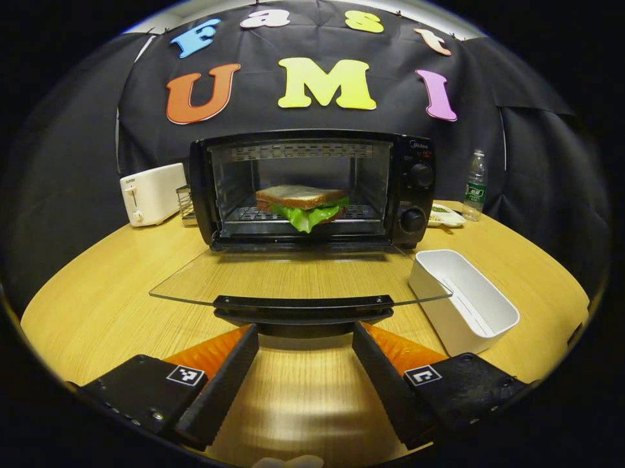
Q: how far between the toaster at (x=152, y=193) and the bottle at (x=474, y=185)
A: 754 mm
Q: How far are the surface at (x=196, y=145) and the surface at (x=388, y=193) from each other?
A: 253 mm
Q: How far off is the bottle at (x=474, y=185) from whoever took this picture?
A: 367 mm
